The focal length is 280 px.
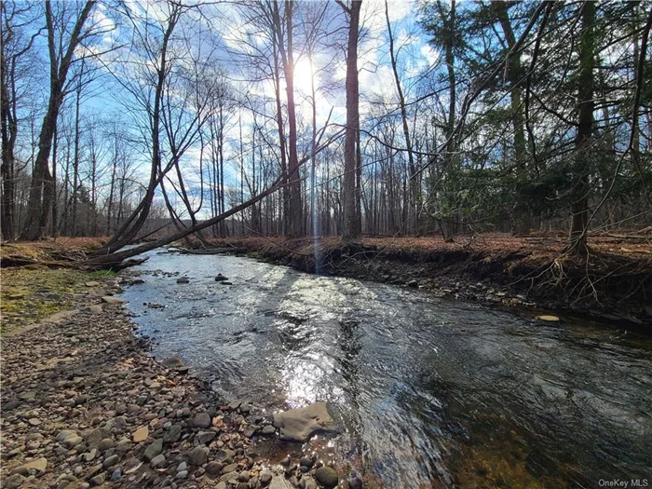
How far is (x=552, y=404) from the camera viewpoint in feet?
7.99

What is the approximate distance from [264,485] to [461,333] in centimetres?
330

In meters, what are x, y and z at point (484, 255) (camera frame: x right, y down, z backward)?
(3.70, 0.26, -6.44)

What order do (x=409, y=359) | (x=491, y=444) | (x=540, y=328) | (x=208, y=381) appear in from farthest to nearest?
(x=540, y=328), (x=409, y=359), (x=208, y=381), (x=491, y=444)

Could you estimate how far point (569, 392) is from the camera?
101 inches

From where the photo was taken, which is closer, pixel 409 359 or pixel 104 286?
pixel 409 359

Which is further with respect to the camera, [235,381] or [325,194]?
[325,194]

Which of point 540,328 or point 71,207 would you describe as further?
point 71,207

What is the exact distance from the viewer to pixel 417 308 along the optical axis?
17.1 ft

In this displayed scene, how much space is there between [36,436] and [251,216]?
86.9 feet

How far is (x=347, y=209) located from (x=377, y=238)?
329cm

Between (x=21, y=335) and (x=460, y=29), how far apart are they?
749 cm

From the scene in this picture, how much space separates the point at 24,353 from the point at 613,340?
6.80m

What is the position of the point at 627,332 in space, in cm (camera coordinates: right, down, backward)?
(411, 121, -377)

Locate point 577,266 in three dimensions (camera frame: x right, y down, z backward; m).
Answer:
(4.24, 0.38, -4.65)

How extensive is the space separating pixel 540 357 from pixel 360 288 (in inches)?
162

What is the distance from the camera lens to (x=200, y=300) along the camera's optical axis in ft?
19.1

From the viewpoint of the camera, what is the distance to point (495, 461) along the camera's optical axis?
184cm

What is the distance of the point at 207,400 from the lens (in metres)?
2.38

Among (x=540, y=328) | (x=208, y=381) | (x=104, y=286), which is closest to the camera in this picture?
(x=208, y=381)

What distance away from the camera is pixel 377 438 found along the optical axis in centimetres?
203

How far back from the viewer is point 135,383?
98.6 inches

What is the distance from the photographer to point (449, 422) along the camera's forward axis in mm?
2219
